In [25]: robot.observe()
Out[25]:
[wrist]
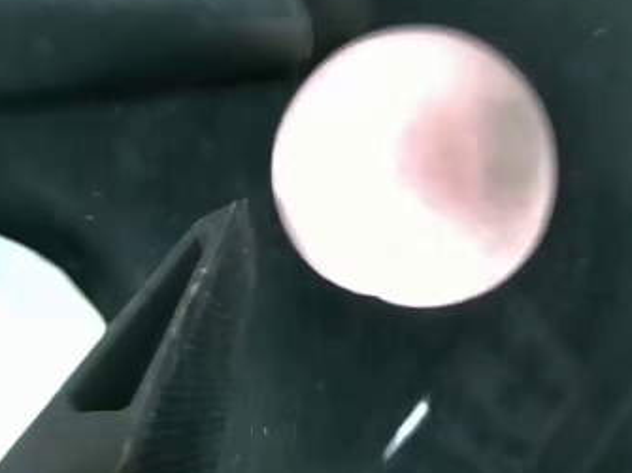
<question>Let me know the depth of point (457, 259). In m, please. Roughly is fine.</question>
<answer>0.13</answer>
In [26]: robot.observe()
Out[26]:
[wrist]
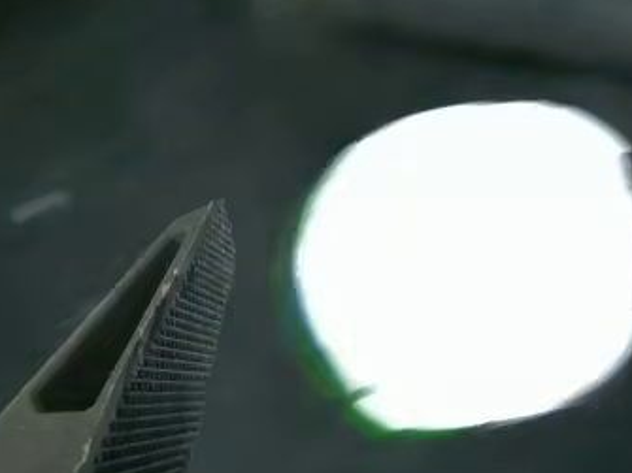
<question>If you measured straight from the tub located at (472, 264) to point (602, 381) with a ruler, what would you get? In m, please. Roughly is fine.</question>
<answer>0.08</answer>
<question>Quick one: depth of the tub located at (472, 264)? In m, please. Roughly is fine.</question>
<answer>0.18</answer>
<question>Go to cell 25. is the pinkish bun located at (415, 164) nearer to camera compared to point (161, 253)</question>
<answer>yes</answer>
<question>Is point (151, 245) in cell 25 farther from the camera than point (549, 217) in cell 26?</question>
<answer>no</answer>
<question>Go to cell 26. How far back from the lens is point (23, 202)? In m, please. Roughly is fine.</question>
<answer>0.21</answer>
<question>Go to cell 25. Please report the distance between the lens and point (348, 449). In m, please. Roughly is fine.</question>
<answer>0.17</answer>
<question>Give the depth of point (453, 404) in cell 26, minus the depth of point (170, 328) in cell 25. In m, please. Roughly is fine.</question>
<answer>0.09</answer>
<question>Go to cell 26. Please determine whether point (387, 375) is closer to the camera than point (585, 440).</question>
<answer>yes</answer>
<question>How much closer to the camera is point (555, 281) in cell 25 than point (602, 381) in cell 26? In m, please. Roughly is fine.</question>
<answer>0.03</answer>
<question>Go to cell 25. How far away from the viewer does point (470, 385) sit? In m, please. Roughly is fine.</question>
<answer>0.18</answer>
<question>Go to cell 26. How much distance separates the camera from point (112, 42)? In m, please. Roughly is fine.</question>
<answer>0.20</answer>
